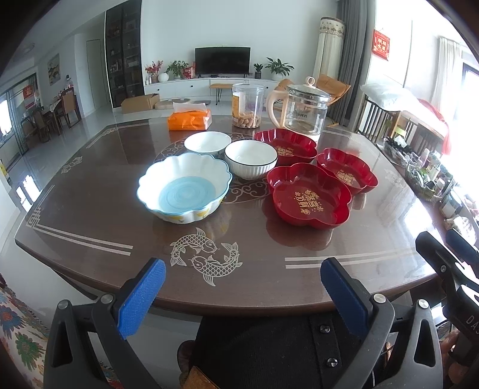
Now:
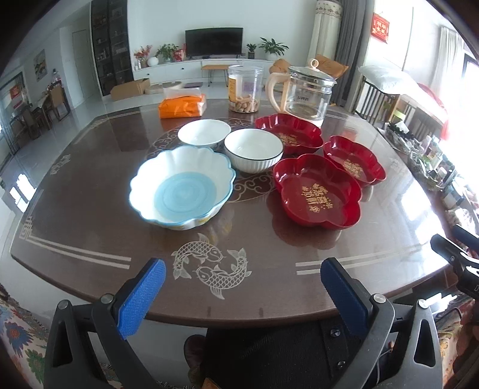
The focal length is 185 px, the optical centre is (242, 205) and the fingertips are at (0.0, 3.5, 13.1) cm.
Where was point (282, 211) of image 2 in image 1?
[274, 212]
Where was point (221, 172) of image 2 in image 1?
[220, 175]
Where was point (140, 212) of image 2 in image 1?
[145, 204]
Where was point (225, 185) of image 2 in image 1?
[223, 186]
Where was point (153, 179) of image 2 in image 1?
[159, 180]
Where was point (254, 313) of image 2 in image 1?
[243, 301]
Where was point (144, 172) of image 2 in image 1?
[152, 172]
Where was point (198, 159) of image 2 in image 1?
[200, 165]
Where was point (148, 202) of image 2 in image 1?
[153, 198]
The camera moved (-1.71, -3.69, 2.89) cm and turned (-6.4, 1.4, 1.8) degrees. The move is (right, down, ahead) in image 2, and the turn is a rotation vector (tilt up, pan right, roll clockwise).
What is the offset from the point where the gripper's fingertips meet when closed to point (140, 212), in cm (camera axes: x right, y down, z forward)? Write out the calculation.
In image 1: (145, 204)
Lens distortion: large, but it has little effect on this depth
Without the rotation = (145, 204) rotated by (6.4, -1.4, -1.8) degrees = (138, 186)
Shift in y = 186 - 212 = -26 px
Pixels from centre = 186 - 205 = -19 px
Depth = (focal length * move down - pixels from centre * move ahead) / shift = (185 * (-3.69) - (-19) * 2.89) / (-26) = (-682.65 - (-54.91)) / (-26) = -627.74 / (-26) = 24.1 cm
Right of the camera ~ -14.9 cm
Down from the camera ~ 1.0 cm
Offset = (right, down, depth) - fingertips = (-14.9, 1.0, 24.1) - (0.0, 3.5, 13.1) = (-14.9, -2.5, 11.0) cm
Would closing now pinch that exact spot? no
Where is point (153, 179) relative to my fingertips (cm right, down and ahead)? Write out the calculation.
In image 1: (159, 180)
Lens distortion: small
Without the rotation = (159, 180) rotated by (6.4, -1.4, -1.8) degrees = (151, 161)
Shift in y = 161 - 179 = -18 px
Pixels from centre = 161 - 205 = -44 px
Depth = (focal length * move down - pixels from centre * move ahead) / shift = (185 * (-3.69) - (-44) * 2.89) / (-18) = (-682.65 - (-127.16)) / (-18) = -555.49 / (-18) = 30.9 cm
Right of the camera ~ -16.3 cm
Down from the camera ~ -4.9 cm
Offset = (right, down, depth) - fingertips = (-16.3, -4.9, 30.9) - (0.0, 3.5, 13.1) = (-16.3, -8.4, 17.8) cm
Would closing now pinch that exact spot? no
